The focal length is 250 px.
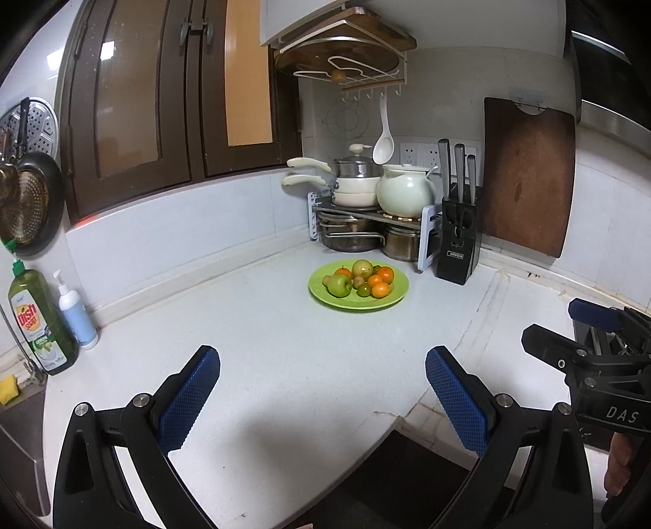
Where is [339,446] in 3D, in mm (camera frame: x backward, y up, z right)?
(-241, -197, 20)

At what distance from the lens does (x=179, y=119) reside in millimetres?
493

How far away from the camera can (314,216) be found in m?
0.80

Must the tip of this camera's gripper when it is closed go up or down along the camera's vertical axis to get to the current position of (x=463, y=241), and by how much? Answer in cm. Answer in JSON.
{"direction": "up", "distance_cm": 11.6}

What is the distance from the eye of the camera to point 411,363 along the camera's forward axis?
0.35 m

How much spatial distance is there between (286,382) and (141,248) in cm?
47.3

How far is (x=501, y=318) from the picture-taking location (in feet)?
1.36

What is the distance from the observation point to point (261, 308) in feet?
1.66

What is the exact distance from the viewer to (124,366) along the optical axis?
337mm

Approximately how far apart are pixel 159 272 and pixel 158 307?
0.09 metres

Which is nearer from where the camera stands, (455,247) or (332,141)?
(455,247)

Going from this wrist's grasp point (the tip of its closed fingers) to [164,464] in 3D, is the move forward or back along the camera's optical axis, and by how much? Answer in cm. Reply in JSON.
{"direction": "back", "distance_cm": 9.0}

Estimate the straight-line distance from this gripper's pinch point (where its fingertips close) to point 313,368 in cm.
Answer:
24.9

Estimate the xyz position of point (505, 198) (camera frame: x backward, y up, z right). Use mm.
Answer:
(-514, 205, 486)

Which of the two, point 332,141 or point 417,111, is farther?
point 332,141

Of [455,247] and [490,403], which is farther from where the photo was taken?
[455,247]

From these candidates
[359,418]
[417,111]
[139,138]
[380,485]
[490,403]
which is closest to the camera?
[490,403]

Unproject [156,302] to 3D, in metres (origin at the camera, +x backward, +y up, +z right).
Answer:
(-0.535, -0.067, -0.424)

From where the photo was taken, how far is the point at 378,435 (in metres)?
0.25

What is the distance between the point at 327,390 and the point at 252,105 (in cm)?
80.1

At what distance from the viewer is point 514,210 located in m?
0.50

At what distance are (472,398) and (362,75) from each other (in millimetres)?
753

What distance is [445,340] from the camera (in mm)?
386

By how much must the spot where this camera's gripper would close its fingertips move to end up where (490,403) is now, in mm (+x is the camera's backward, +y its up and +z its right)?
(68, -8, 57)

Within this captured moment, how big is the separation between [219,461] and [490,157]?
0.83 m

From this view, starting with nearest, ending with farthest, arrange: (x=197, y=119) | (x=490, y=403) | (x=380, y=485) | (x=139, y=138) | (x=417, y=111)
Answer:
(x=490, y=403) → (x=380, y=485) → (x=139, y=138) → (x=197, y=119) → (x=417, y=111)

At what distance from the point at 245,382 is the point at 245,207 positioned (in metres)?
0.49
